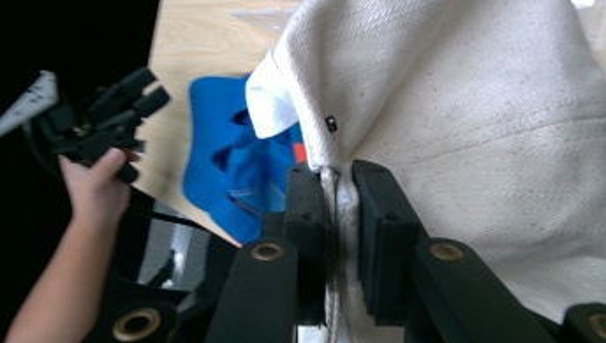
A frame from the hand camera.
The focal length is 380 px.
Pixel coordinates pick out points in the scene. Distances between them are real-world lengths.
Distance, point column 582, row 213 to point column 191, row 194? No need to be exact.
~16 in.
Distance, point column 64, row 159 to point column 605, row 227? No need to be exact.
~19 in.
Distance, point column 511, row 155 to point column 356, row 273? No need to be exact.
~4 in.
